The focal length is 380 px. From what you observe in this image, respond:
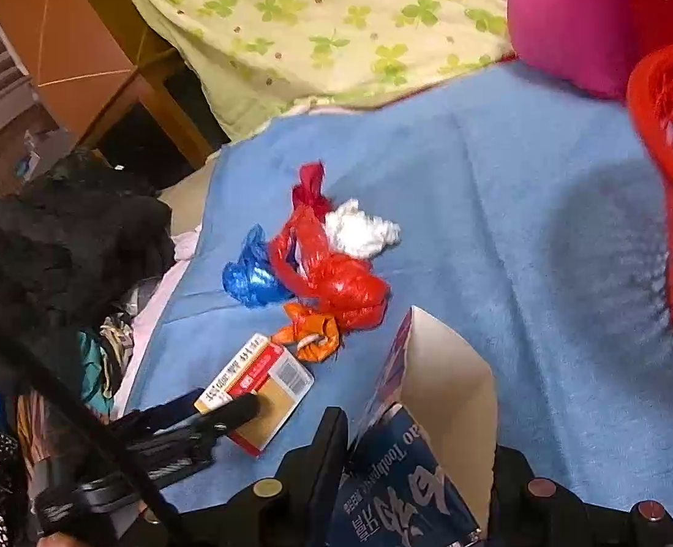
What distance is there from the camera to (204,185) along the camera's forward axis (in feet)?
2.880

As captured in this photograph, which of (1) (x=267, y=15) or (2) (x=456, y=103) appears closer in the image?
(2) (x=456, y=103)

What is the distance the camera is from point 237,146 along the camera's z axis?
0.784 meters

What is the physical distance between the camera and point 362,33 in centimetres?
82.4

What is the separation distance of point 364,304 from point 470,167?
207 millimetres

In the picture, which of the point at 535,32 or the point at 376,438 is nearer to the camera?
the point at 376,438

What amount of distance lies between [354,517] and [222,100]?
48.14 inches

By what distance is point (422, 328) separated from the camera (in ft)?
0.380

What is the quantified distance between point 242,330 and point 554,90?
0.524 meters

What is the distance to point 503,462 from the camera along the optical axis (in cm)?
8.0

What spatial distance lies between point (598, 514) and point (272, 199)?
633 millimetres

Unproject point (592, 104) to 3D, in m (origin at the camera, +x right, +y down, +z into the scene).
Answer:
(0.303, -0.225, 0.355)

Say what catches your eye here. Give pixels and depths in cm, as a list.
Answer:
- blue toothpaste box [412,505]: 7.8 cm

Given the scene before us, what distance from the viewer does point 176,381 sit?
42.7cm

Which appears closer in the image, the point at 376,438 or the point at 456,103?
the point at 376,438

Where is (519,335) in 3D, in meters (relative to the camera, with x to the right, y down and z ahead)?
(0.115, 0.038, 0.216)

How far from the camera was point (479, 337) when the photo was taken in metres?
0.234

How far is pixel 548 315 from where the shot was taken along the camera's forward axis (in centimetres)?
21.3
